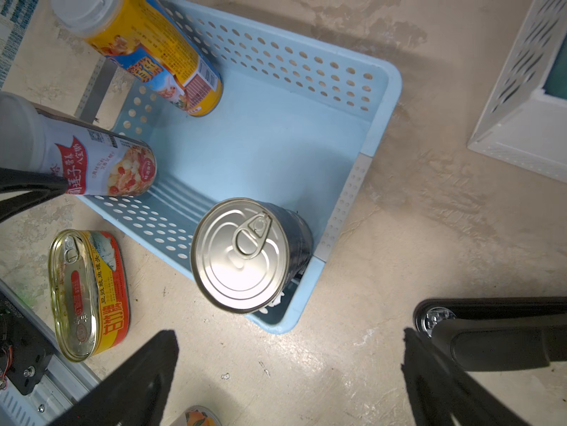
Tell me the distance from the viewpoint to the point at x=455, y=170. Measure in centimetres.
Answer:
The depth is 23.2 cm.
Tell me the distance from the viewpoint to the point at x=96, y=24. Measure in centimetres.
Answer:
The depth is 18.2 cm.
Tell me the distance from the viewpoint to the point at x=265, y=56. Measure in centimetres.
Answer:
The depth is 24.3 cm.
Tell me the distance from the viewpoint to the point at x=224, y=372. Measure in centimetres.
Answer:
The depth is 27.9 cm.
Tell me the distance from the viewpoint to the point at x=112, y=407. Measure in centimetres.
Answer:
The depth is 6.5 cm.
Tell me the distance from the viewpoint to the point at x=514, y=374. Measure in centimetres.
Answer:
The depth is 20.6 cm.
